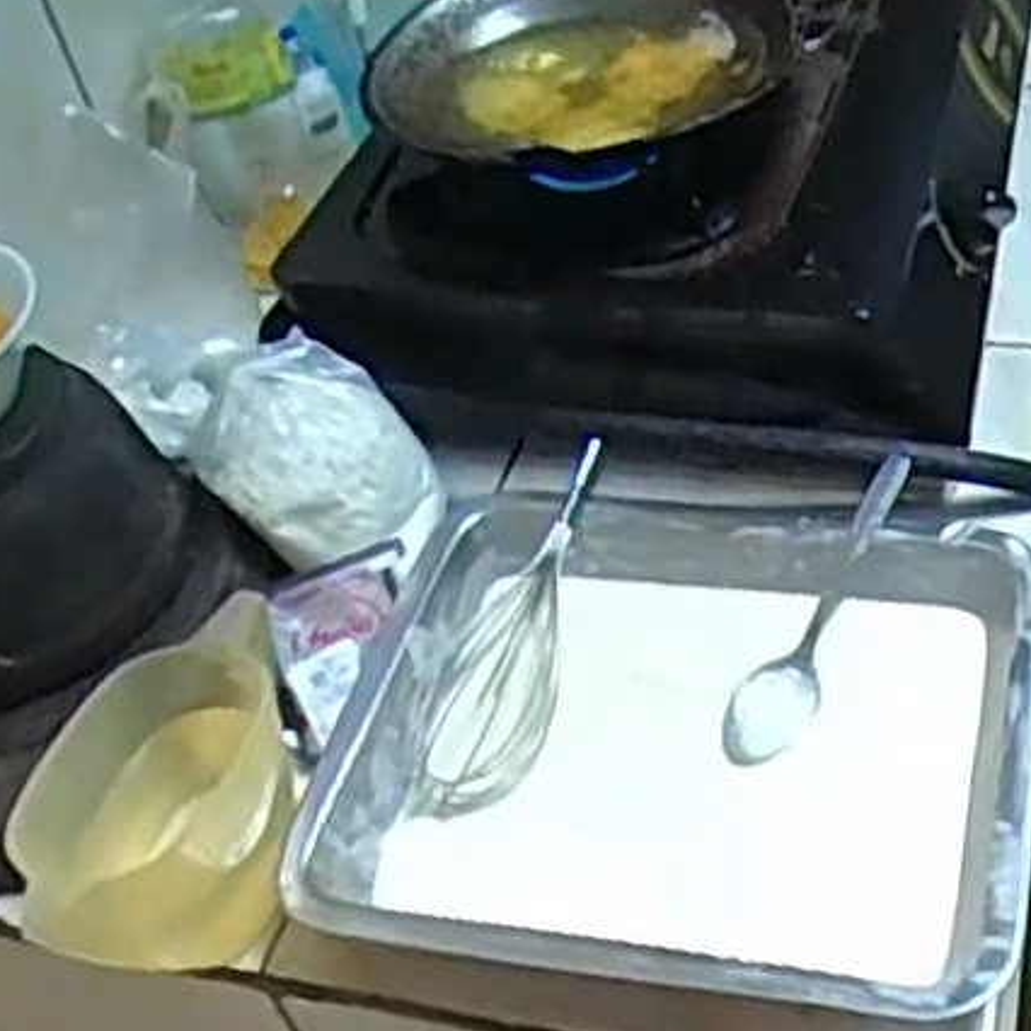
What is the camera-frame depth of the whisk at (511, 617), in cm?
73.6
